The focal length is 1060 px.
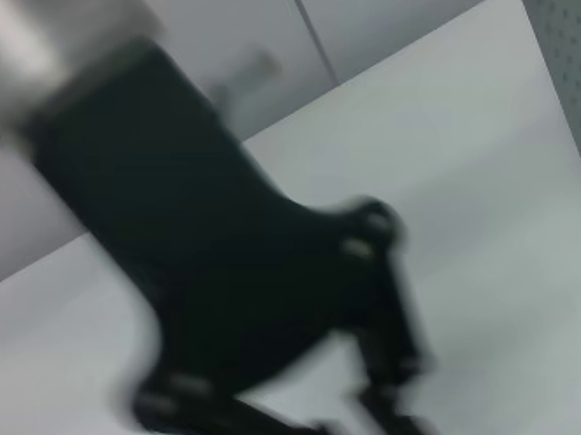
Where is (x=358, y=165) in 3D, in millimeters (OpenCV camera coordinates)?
(39, -29, 603)

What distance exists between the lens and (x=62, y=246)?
0.718 m

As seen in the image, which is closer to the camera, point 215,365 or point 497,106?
point 215,365

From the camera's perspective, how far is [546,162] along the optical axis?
515mm

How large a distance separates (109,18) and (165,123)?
3.1 centimetres

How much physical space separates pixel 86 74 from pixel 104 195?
3.2 centimetres

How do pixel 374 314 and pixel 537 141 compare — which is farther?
pixel 537 141

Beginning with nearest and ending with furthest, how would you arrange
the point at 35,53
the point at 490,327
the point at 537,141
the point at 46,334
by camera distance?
1. the point at 35,53
2. the point at 490,327
3. the point at 537,141
4. the point at 46,334

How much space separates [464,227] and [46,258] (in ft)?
1.006

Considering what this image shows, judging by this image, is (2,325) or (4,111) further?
(2,325)

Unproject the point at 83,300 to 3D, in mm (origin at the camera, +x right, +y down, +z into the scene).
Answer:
(-119, 48, 621)

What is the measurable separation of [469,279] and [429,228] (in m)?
0.056

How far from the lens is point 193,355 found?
29.1 centimetres

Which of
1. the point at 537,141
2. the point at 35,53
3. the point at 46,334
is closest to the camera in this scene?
the point at 35,53

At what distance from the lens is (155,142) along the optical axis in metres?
0.295

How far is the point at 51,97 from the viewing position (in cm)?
28.9

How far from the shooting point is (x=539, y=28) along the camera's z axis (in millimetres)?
377

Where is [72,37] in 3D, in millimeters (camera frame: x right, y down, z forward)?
(-57, -47, 289)

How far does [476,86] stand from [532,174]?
4.67 inches

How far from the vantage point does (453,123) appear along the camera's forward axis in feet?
1.943

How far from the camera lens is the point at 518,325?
1.399ft

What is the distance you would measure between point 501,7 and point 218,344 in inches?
18.17

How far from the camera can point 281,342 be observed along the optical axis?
297mm
